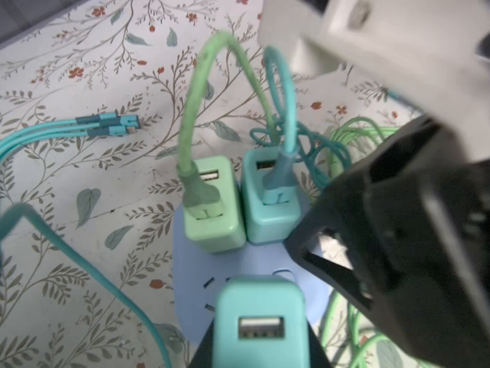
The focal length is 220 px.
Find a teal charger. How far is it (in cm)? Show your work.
Position in the image: (261, 353)
Edge pixels: (214, 334), (308, 334)
Span in pixels = 308 - 214 = 94 px
True span: about 2.5 cm
Distance from the camera = focal length * true span / span in pixels = 220 * 2.5 / 94 = 5.9 cm
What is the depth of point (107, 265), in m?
0.166
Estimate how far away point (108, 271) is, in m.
0.165
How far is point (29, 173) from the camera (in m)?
0.189
